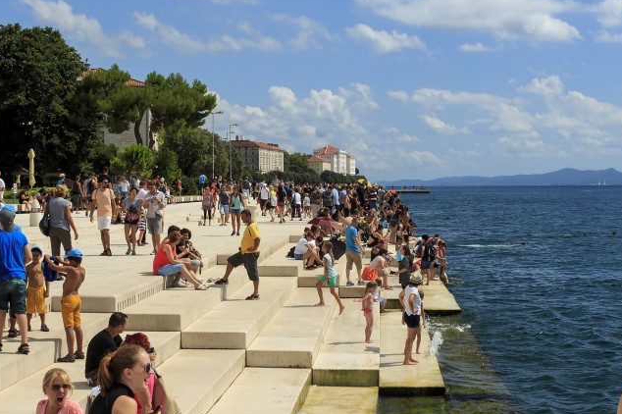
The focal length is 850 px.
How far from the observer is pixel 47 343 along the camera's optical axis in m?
10.1

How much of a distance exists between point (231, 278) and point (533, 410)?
650 centimetres

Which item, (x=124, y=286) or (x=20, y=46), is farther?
(x=20, y=46)

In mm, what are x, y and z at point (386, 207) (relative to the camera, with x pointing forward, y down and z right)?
(41177, 14, 3659)

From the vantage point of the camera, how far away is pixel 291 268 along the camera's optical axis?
19683mm

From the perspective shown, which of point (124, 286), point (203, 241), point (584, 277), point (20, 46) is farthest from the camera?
point (20, 46)

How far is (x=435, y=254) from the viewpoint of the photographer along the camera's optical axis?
1104 inches

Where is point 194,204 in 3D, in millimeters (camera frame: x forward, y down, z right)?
(49784, -168, -6694)

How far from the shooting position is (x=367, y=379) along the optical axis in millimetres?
12675

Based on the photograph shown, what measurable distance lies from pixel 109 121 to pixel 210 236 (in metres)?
39.8

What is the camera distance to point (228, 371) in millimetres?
10913

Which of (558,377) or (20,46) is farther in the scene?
(20,46)

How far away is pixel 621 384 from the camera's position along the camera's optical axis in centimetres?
1591

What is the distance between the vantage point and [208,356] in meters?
11.4

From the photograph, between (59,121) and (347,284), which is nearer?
(347,284)

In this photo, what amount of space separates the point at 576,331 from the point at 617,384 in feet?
18.9

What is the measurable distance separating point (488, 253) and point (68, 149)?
27.0 m

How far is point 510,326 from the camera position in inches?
865

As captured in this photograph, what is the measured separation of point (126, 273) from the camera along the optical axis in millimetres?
15501

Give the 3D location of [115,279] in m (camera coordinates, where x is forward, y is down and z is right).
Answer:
(14.37, 1.18, -3.23)

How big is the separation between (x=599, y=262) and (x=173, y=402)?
118 ft

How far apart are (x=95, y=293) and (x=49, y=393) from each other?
5.92 meters

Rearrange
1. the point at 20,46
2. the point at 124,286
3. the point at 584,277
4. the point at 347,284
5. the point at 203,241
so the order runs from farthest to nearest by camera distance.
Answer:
1. the point at 20,46
2. the point at 584,277
3. the point at 203,241
4. the point at 347,284
5. the point at 124,286
